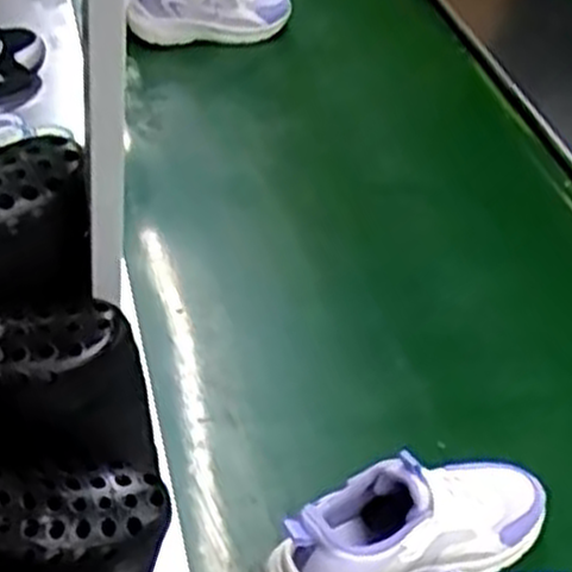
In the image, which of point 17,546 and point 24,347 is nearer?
point 17,546

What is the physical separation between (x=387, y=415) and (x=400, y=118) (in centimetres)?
58.5

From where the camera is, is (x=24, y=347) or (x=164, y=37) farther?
(x=164, y=37)

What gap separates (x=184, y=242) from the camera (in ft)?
3.32

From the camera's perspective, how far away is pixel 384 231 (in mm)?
997

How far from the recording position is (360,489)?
2.299ft

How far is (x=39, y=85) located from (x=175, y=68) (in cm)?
20.8

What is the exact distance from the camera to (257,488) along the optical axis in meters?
0.79

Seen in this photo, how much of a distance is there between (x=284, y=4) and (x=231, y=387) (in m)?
0.69

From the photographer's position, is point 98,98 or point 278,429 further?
point 278,429

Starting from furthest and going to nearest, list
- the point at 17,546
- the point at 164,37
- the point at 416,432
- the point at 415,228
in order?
the point at 164,37 → the point at 415,228 → the point at 416,432 → the point at 17,546

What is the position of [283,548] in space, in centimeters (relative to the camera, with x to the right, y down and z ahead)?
(-0.2, 19.9, 70.2)

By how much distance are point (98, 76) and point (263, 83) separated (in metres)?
0.94

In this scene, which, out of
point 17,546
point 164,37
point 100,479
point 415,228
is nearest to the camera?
point 17,546

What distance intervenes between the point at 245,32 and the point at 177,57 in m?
0.11

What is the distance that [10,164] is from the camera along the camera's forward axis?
594 mm

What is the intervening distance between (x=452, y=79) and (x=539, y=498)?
728 millimetres

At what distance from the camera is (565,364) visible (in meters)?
0.92

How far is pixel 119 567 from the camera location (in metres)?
0.53

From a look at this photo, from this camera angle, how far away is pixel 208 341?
0.90 meters

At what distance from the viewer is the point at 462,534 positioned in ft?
2.29

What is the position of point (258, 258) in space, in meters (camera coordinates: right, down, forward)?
(-0.029, -0.029, 0.984)

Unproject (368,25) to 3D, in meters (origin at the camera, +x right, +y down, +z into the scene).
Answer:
(0.127, -0.407, 1.482)
